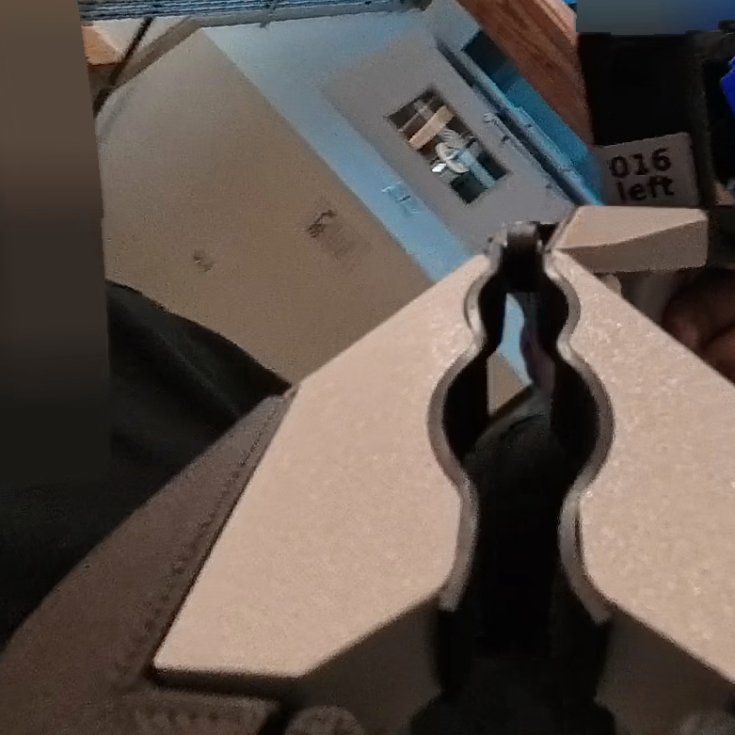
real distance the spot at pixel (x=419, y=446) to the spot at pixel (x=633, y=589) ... 0.030 m
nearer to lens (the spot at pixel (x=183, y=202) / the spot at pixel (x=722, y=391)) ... the spot at pixel (x=722, y=391)
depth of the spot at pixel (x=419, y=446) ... 0.089 m
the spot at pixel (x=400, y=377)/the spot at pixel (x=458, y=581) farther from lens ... the spot at pixel (x=400, y=377)
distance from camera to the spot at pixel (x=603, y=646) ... 0.070 m
